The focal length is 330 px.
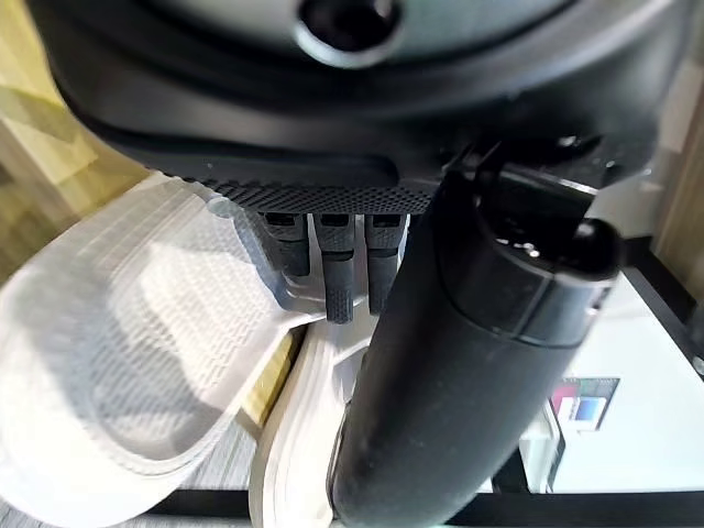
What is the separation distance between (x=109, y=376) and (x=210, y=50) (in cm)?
11.0

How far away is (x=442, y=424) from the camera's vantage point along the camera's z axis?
6.3cm

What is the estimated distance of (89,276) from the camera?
0.101 metres

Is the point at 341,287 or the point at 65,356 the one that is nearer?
the point at 65,356

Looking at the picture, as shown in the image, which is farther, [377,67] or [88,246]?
[88,246]

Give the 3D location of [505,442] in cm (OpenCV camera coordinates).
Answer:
(2.7, 3.2, 6.5)

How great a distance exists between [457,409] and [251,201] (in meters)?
0.065

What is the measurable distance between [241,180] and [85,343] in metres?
0.081

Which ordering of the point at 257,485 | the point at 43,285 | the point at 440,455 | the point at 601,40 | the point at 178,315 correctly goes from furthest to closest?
the point at 257,485, the point at 178,315, the point at 43,285, the point at 440,455, the point at 601,40

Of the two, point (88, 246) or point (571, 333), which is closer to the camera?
point (571, 333)

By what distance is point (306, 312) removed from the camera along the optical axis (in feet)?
0.726

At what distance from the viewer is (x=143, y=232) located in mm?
130

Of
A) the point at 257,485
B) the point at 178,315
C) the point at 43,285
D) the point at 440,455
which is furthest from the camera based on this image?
the point at 257,485

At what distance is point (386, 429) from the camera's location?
69 mm

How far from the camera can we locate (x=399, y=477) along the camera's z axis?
0.073 meters

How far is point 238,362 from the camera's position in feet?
0.570

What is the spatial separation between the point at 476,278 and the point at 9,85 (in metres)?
0.158

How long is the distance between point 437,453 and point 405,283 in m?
0.035

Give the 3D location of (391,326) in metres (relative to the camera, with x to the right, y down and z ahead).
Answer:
(0.004, 0.010, 0.065)

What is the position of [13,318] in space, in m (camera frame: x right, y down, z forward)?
(-0.094, 0.011, 0.088)

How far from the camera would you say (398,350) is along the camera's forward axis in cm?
6.2

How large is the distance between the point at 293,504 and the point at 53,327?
172mm

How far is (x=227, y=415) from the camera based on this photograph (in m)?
0.160
